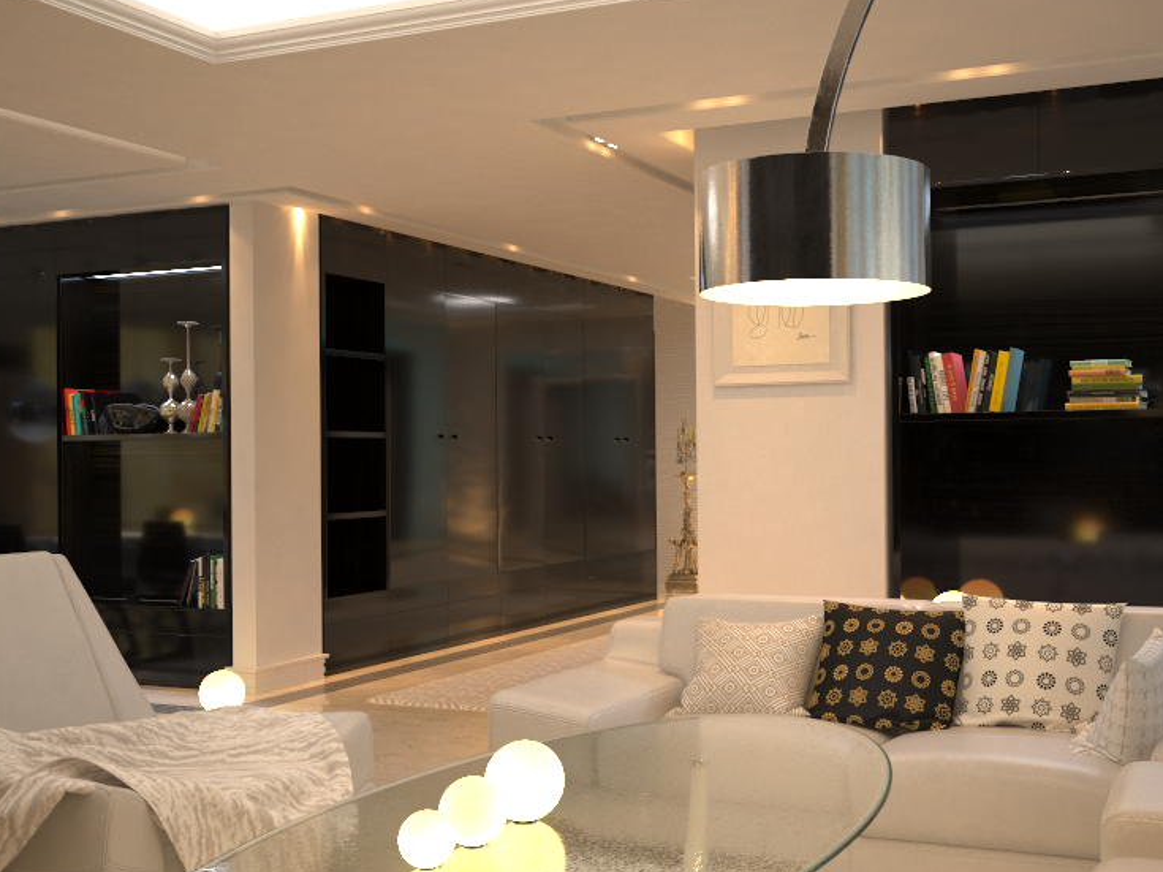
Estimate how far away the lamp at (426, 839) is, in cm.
225.4
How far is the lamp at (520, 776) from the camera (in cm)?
254.1
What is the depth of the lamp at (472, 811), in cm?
238.2
